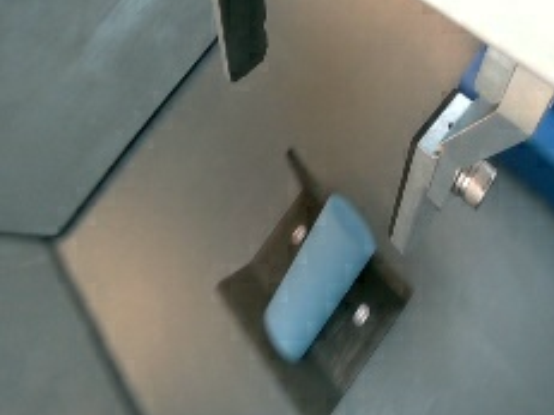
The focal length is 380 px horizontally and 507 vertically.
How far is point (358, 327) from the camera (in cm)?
31.4
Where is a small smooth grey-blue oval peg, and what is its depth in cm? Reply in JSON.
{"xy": [339, 243], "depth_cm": 25.3}
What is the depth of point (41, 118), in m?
0.369
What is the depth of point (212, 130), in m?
0.389
